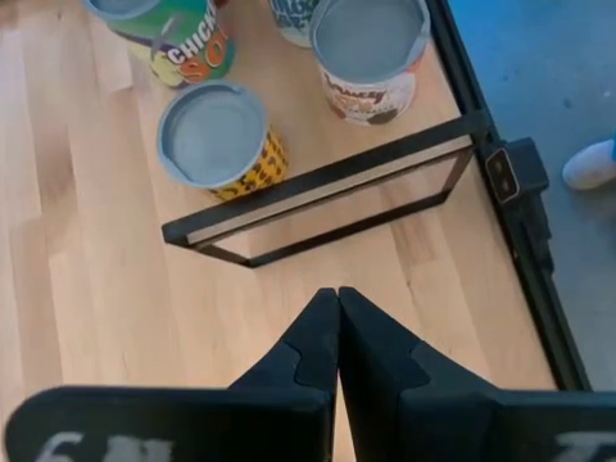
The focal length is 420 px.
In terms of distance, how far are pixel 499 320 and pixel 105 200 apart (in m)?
0.431

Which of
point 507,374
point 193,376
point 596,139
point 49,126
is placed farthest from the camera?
point 596,139

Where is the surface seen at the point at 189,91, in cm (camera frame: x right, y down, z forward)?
(-6.9, -8.0, 23.8)

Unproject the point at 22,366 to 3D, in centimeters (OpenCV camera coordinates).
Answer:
(-31.8, 15.1, 44.6)

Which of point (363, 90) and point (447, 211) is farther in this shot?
point (447, 211)

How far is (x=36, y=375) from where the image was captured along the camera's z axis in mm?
442

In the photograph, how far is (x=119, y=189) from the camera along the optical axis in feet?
1.529

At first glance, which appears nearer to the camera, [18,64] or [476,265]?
[476,265]

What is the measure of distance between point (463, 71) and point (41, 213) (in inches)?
19.50

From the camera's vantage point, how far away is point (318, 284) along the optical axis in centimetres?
41.3

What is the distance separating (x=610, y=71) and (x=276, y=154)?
133.3 cm

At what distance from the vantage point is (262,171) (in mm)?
238

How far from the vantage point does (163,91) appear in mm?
309

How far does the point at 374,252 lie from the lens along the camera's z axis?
41.0 centimetres

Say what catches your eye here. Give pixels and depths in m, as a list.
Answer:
- yellow label (263, 167): 0.238 m

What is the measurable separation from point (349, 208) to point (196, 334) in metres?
0.202

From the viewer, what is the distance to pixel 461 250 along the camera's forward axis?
0.398 m

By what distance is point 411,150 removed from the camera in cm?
23.8
